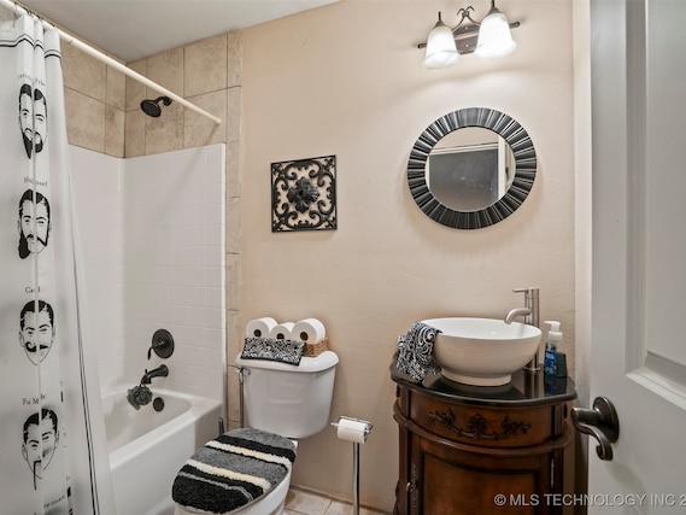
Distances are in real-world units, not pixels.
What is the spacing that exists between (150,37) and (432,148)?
5.79 ft

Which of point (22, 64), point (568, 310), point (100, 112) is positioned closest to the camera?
point (22, 64)

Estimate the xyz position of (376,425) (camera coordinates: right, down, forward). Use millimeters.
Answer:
(156, 799, 1594)

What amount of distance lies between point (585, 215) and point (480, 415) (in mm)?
793

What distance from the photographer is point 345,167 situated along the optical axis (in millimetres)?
1657

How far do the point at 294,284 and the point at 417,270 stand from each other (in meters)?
0.63

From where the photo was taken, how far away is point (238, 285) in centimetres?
183

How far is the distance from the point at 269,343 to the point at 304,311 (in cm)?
24

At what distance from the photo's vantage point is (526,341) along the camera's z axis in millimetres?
1068

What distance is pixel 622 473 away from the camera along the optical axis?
19.6 inches

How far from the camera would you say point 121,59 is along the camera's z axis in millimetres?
2093

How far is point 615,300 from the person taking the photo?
525 millimetres

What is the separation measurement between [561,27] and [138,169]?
230 centimetres

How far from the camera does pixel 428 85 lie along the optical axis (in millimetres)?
1533

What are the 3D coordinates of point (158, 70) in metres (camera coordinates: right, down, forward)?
(-1.16, -1.17, 2.04)

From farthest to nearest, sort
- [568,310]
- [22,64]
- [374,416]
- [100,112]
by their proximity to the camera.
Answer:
1. [100,112]
2. [374,416]
3. [568,310]
4. [22,64]

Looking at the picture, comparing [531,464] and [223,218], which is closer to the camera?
[531,464]

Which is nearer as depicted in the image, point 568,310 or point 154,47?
point 568,310

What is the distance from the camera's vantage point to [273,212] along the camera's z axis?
177 cm

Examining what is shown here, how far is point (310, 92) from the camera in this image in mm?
1729

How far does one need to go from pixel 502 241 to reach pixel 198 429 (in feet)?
5.55

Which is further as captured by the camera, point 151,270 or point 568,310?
point 151,270

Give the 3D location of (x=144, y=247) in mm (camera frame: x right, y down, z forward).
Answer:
(-1237, -59, 2010)
